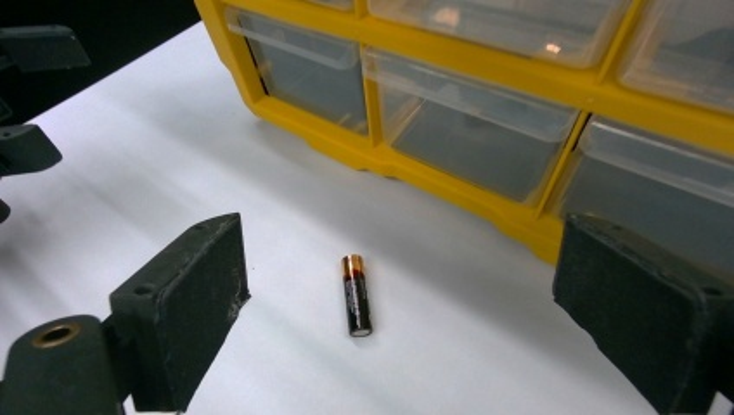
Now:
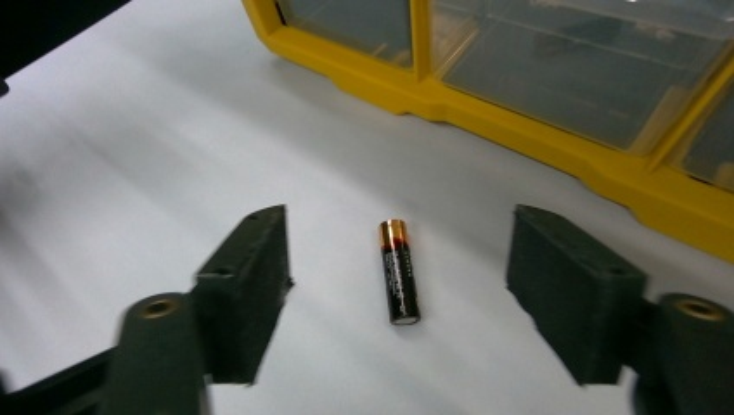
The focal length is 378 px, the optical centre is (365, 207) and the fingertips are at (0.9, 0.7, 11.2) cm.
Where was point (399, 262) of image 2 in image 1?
[356, 287]
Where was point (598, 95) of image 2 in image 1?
[499, 163]
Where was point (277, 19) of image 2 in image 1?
[261, 90]
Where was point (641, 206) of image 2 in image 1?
[534, 244]
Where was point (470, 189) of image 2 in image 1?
[413, 231]
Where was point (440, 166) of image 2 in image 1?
[391, 213]
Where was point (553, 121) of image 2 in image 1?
[472, 180]
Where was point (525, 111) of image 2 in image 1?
[452, 172]
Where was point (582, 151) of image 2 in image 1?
[492, 203]
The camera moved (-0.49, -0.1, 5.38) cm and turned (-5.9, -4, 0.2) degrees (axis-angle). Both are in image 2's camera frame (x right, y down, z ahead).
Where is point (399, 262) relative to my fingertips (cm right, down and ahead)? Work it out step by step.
Match in image 1: (356, 287)
Lens distortion: small
With the camera's turn undone = (356, 287) rotated by (5.9, 4, -0.2) degrees = (383, 247)
Disparity in x = 383 - 399 = -16 px
Pixels from centre = 383 - 365 = 18 px
Depth = (focal length × move right - pixels from centre × move ahead) / disparity = (378 × (-0.49) - 18 × 5.38) / (-16) = (-185.22 - 96.84) / (-16) = -282.06 / (-16) = 17.6 cm
Right of the camera = (x - centre x) × depth / focal length = (399 - 365) × 17.6 / 378 = 1.6 cm
Down from the camera = (y - centre y) × depth / focal length = (262 - 207) × 17.6 / 378 = 2.6 cm
From the fingertips = (right, down, depth) - fingertips = (1.6, 2.6, 17.6) - (0.9, 0.7, 11.2) = (0.7, 1.9, 6.4) cm
Between the fingers? no
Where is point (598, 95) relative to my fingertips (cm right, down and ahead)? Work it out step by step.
Match in image 1: (499, 163)
Lens distortion: small
With the camera's turn undone = (499, 163) rotated by (5.9, 4, -0.2) degrees = (532, 121)
Disparity in x = 532 - 598 = -66 px
Pixels from centre = 532 - 365 = 167 px
Depth = (focal length × move right - pixels from centre × move ahead) / disparity = (378 × (-0.49) - 167 × 5.38) / (-66) = (-185.22 - 898.46) / (-66) = -1083.68 / (-66) = 16.4 cm
Right of the camera = (x - centre x) × depth / focal length = (598 - 365) × 16.4 / 378 = 10.1 cm
Down from the camera = (y - centre y) × depth / focal length = (95 - 207) × 16.4 / 378 = -4.9 cm
From the fingertips = (right, down, depth) - fingertips = (10.1, -4.9, 16.4) - (0.9, 0.7, 11.2) = (9.2, -5.6, 5.2) cm
Between the fingers? no
